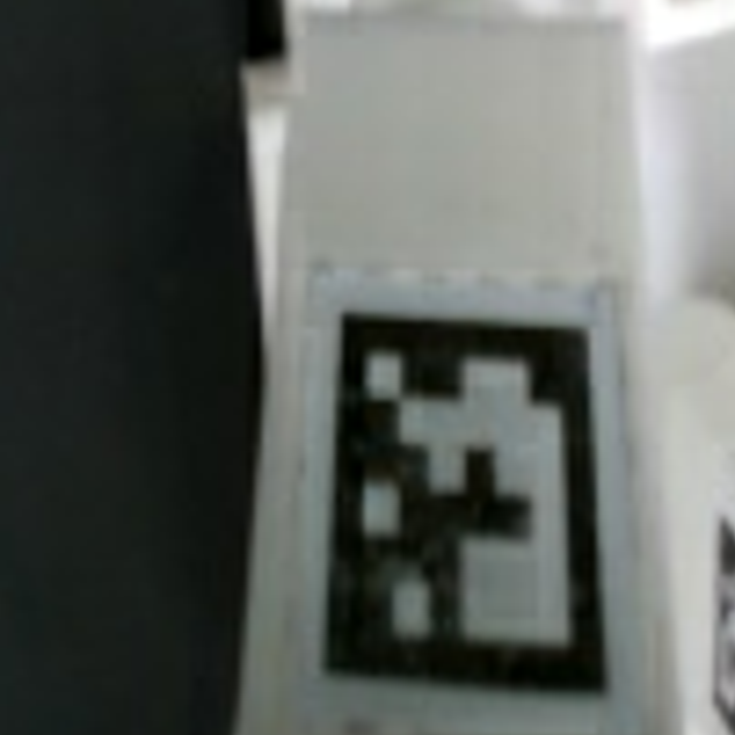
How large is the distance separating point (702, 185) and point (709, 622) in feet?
0.188

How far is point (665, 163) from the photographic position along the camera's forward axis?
23.0 centimetres

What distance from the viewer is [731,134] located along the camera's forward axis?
0.753ft

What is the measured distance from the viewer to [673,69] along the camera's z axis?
226 mm

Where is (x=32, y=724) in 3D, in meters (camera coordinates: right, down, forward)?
(-0.068, 0.041, 0.233)

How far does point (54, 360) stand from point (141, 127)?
31mm

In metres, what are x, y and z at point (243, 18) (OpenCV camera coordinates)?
(-0.023, -0.036, 0.215)

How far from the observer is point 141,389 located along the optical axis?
224mm

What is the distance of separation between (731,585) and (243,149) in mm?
99

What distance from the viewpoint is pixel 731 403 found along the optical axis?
0.677 feet

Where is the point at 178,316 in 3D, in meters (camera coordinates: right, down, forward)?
(-0.037, -0.005, 0.223)

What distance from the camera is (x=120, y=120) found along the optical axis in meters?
0.215

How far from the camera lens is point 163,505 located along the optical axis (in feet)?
0.751

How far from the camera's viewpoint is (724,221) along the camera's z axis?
0.767 feet

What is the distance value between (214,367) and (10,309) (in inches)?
1.51

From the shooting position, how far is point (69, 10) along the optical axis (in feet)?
0.690
